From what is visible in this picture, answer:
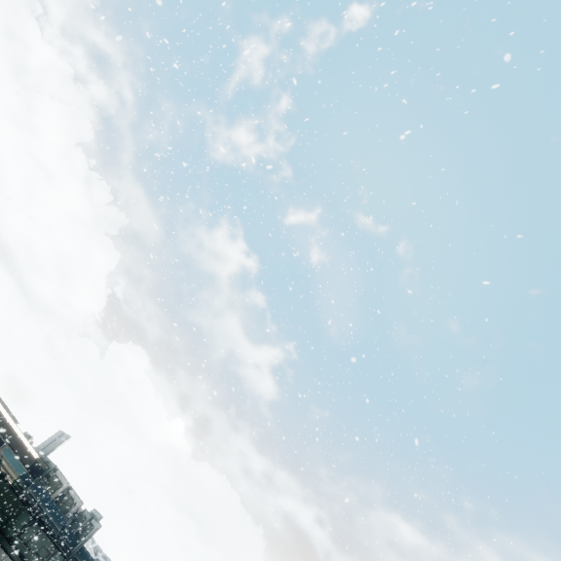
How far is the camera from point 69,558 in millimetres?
19775

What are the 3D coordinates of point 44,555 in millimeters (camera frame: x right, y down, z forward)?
(-14747, 17262, 18701)

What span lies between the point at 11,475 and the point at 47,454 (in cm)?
597

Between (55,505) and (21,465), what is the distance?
3.44 metres

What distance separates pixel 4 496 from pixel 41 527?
315 cm

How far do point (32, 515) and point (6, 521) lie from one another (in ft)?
4.18

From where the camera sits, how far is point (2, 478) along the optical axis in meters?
18.0

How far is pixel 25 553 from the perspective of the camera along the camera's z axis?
18.1 m

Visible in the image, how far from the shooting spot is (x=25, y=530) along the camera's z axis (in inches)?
721

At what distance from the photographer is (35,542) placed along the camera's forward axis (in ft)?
60.8

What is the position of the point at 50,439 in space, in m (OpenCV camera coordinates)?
(-20.21, 14.10, 26.50)

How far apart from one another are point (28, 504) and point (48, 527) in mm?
1862

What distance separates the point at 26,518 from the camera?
18440mm

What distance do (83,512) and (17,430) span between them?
27.5 ft

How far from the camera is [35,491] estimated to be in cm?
1893

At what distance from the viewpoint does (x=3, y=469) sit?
1835 centimetres

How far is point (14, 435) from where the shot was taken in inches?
813

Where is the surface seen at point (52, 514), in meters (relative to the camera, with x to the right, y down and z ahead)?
(-14.63, 15.09, 19.25)
